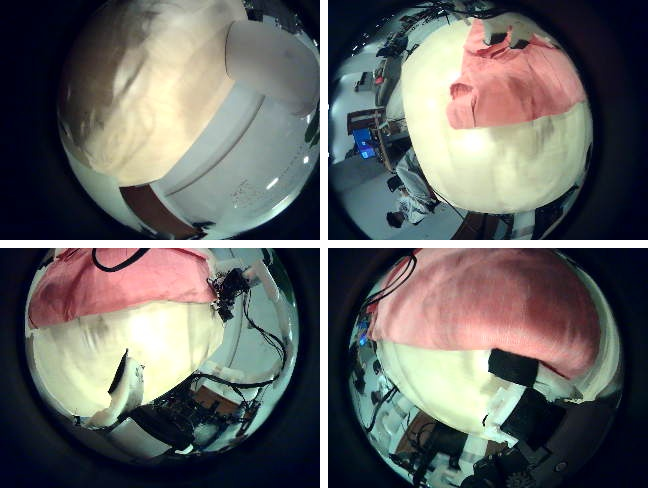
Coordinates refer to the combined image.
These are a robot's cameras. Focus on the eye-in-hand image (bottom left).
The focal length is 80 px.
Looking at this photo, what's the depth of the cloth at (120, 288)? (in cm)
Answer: Around 9.5 cm
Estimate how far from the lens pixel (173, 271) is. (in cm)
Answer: Around 15.5 cm
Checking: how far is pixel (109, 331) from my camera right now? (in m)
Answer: Around 0.124 m
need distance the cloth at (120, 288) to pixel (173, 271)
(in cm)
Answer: Around 13.5 cm
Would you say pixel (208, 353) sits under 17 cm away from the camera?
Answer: No
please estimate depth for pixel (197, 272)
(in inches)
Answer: Around 8.6 in
